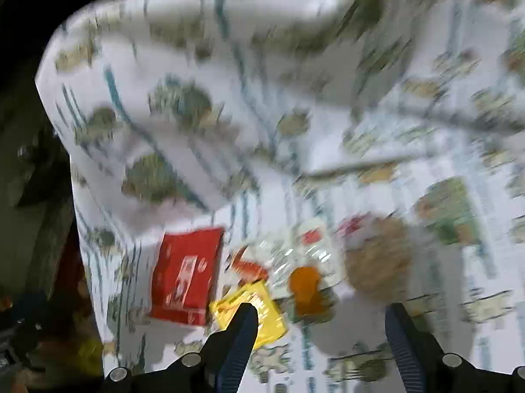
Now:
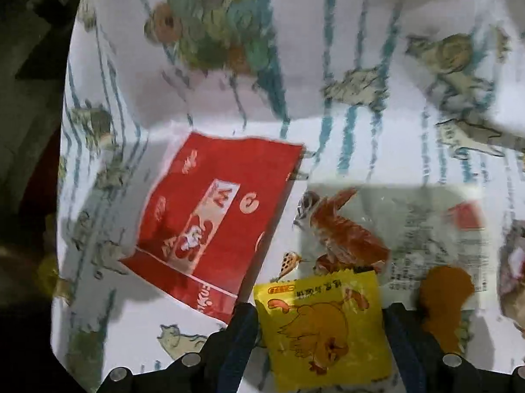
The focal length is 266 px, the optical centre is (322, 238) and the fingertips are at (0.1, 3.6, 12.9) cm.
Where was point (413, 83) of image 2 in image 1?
[267, 168]
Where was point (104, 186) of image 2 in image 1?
[122, 277]
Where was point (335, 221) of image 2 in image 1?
[241, 262]
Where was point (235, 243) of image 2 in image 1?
[199, 287]
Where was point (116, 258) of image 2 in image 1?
[141, 316]
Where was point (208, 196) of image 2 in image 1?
[183, 267]
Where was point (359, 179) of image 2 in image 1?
[253, 235]
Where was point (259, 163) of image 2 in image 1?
[202, 243]
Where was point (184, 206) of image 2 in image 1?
[171, 276]
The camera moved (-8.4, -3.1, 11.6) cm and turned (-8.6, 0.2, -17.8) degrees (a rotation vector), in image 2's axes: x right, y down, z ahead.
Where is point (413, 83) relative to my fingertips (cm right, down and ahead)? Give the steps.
Match in image 1: (267, 168)
Lens distortion: too large to triangulate
Estimated depth: about 13.7 cm
Right of the camera: about 5.7 cm
Down from the camera: about -9.6 cm
Offset = (right, down, depth) - fingertips = (5.7, -9.6, 13.7) - (0.1, 3.6, 12.9) = (5.6, -13.2, 0.8) cm
Between the fingers? no
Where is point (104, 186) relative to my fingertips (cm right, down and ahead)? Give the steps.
Match in image 1: (122, 277)
Lens distortion: too large to triangulate
Estimated depth: about 17.4 cm
Right of the camera: about -19.3 cm
Down from the camera: about -4.6 cm
Offset = (right, down, depth) - fingertips = (-19.3, -4.6, 17.4) - (0.1, 3.6, 12.9) = (-19.4, -8.2, 4.5) cm
Between the fingers? no
